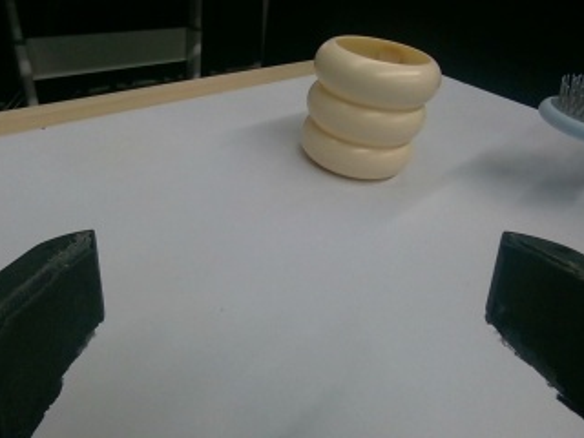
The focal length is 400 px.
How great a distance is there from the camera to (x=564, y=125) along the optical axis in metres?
0.351

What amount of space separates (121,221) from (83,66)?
1.558 meters

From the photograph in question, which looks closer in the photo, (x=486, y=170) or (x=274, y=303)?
(x=274, y=303)

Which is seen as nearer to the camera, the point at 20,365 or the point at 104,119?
the point at 20,365

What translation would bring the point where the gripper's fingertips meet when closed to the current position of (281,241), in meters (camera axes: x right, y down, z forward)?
(-0.007, 0.008, 0.157)

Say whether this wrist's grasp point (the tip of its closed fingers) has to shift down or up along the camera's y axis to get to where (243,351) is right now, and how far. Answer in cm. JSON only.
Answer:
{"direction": "down", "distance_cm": 5.9}

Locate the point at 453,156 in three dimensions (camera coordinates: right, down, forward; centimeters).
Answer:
(16.7, -6.6, 42.7)

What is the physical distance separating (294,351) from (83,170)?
213 mm

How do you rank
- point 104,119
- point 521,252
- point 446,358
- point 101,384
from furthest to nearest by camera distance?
point 104,119
point 446,358
point 101,384
point 521,252

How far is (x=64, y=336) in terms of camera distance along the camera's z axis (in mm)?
69

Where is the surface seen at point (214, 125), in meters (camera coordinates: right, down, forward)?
(-0.078, -0.093, 0.388)

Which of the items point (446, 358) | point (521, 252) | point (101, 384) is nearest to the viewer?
point (521, 252)

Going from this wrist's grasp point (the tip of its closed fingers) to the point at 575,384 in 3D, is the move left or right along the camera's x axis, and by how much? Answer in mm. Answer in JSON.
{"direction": "right", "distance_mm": 51}

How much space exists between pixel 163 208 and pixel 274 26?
1544mm

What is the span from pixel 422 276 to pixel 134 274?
7.23 inches

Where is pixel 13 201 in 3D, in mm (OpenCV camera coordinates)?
(-188, -12, 252)

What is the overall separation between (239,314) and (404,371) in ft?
0.296

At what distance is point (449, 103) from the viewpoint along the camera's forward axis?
560mm

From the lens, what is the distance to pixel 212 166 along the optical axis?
0.329 meters

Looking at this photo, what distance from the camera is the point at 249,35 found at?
232.7cm

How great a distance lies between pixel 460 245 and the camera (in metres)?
0.306

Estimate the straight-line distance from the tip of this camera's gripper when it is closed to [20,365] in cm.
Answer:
7.2

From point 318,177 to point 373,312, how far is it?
0.143 metres

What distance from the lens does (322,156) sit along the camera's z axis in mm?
344

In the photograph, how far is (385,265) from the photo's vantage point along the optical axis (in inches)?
10.69

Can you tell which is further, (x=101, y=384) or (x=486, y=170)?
(x=486, y=170)

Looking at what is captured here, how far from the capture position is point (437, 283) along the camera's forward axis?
26.7 cm
